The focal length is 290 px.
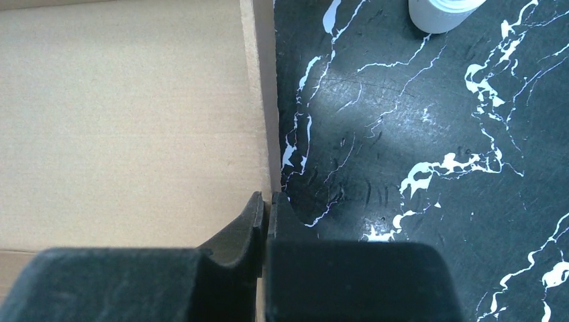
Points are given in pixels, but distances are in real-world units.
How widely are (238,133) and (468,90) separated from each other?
148 mm

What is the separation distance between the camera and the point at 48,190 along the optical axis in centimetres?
21.8

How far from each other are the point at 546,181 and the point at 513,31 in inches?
3.75

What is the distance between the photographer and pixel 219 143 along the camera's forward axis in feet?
0.608

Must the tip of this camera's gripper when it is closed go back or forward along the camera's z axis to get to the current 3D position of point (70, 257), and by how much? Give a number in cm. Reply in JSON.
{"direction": "back", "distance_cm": 11.7}

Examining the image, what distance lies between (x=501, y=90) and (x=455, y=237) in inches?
3.91

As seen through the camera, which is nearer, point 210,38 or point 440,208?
point 210,38

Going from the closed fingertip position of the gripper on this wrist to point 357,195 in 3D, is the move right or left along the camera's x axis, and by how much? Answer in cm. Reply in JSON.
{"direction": "right", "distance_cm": 6.0}

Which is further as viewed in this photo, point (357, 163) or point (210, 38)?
point (357, 163)

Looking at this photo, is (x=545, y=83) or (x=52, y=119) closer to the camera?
(x=545, y=83)

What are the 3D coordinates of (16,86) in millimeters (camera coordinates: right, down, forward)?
(-184, -53, 197)

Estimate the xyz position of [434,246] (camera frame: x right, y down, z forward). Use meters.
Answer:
(0.104, 0.058, 0.201)

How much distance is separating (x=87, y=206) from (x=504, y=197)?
294 millimetres

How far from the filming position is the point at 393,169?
201 millimetres

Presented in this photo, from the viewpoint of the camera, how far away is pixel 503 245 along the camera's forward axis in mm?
192

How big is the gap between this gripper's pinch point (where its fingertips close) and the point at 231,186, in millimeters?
52

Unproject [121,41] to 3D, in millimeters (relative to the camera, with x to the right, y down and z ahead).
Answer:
(-100, -75, 177)

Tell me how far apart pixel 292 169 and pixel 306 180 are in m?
0.013

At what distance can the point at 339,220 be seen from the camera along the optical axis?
21.5 centimetres

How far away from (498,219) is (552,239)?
3.3 centimetres

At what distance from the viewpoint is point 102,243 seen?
22.5 cm

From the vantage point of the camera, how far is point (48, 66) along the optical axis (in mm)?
189

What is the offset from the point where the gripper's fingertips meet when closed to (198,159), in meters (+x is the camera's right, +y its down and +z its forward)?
(-0.049, -0.021, 0.042)

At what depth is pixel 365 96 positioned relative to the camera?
19.8 cm

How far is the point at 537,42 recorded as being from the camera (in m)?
0.172
